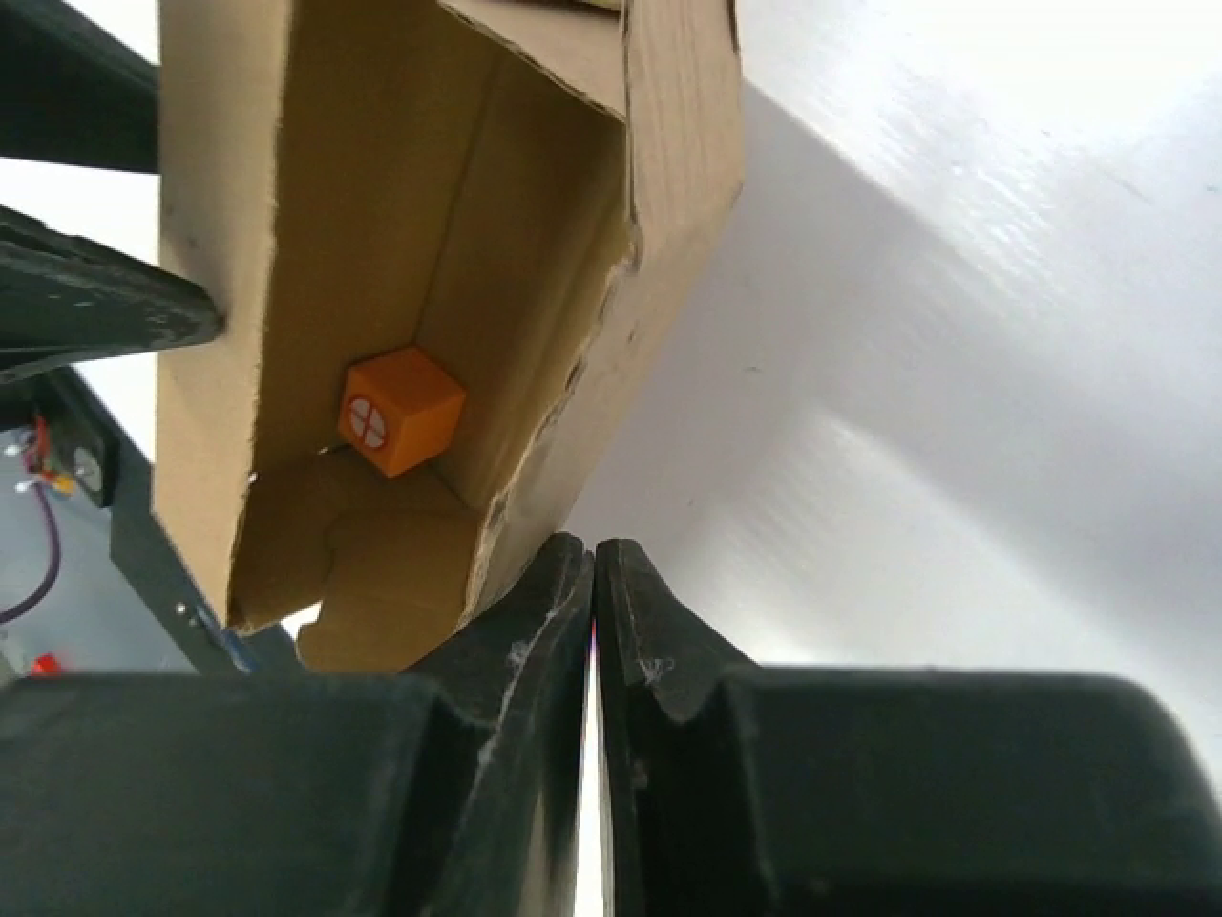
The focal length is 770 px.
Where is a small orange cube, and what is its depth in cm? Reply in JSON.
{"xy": [401, 409], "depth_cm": 22.3}
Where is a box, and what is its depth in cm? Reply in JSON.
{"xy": [485, 182], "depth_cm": 20.0}
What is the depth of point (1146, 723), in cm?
3.7
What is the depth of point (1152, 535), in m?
0.166
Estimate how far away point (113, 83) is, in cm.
15.4
